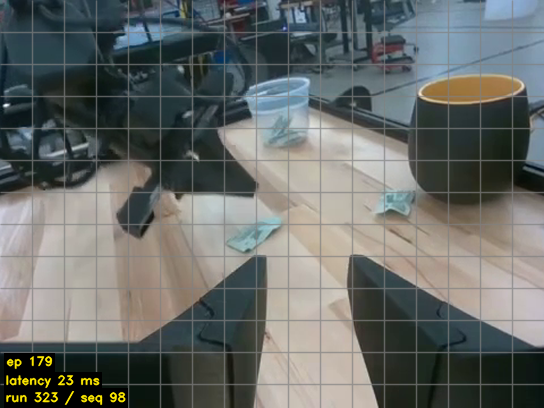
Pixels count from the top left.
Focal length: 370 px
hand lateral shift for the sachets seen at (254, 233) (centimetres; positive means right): -3.1
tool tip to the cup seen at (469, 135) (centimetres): 26.7
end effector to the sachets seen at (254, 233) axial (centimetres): 25.8
